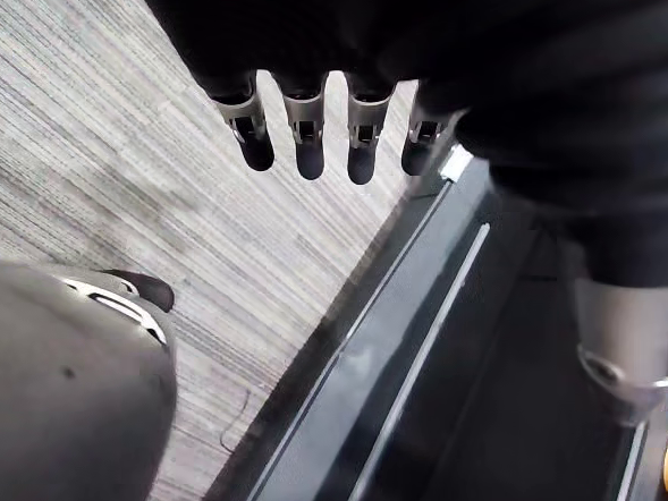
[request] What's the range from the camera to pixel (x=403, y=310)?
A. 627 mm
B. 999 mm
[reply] A. 627 mm
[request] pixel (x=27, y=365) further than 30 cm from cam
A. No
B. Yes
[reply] A. No
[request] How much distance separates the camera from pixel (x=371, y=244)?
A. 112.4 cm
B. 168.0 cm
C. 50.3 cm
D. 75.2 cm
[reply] D. 75.2 cm
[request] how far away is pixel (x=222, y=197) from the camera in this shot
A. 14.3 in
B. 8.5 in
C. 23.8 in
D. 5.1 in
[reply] C. 23.8 in
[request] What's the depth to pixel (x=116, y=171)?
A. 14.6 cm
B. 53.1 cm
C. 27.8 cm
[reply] B. 53.1 cm
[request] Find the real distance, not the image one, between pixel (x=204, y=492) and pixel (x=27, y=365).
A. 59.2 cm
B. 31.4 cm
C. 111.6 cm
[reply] A. 59.2 cm
